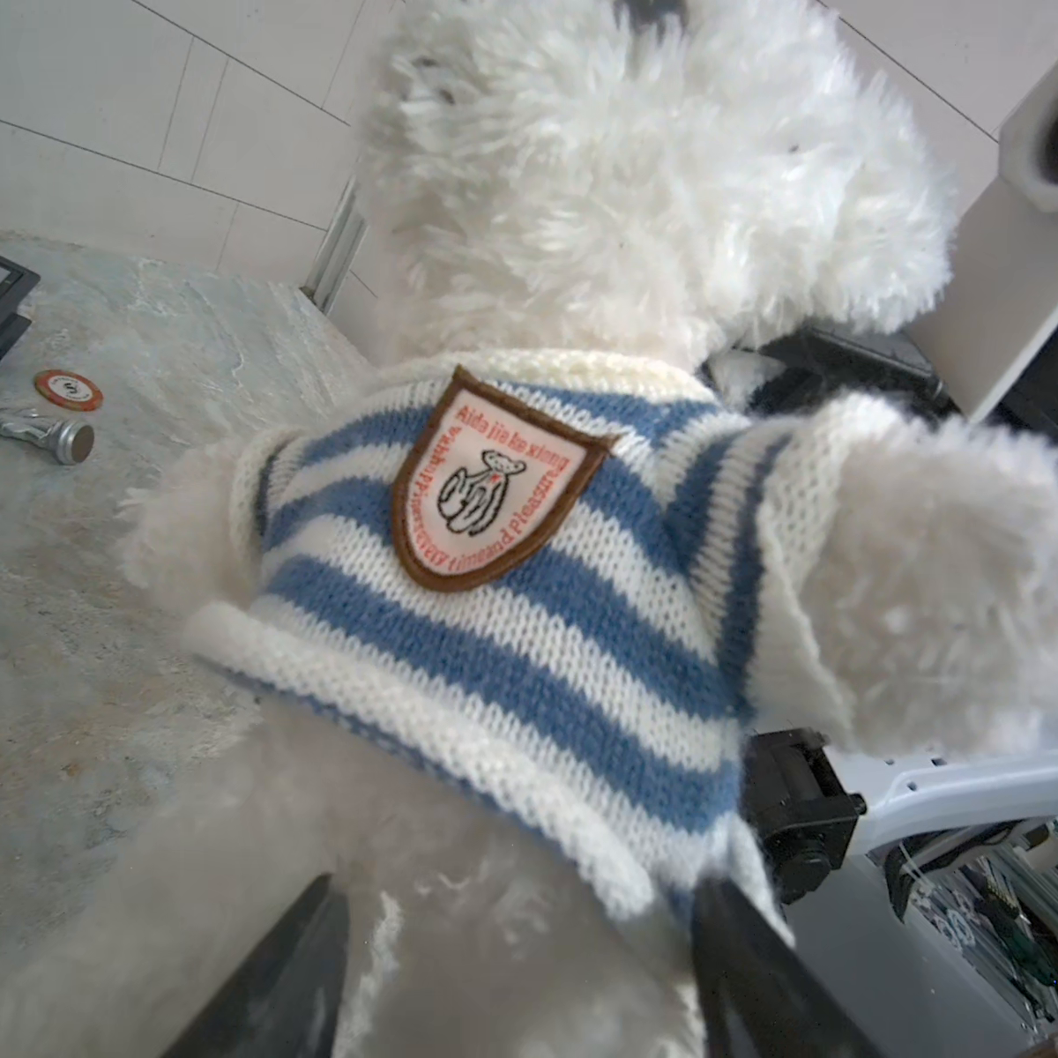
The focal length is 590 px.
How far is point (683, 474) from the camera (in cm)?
9.8
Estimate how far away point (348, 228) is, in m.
0.812
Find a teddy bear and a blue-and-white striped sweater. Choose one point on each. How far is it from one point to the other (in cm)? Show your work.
Teddy bear: pixel (514, 582), depth ~ 9.2 cm
Blue-and-white striped sweater: pixel (567, 685), depth ~ 8.6 cm
Offset across the image ~ 1.6 cm
Depth offset = 9.2 - 8.6 = 0.6 cm
Total distance = sqrt(offset across the image**2 + depth offset**2) = sqrt(1.6**2 + 0.6**2) = 1.7 cm
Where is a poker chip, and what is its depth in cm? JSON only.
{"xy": [62, 387], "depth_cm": 43.2}
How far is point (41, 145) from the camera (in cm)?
51.9
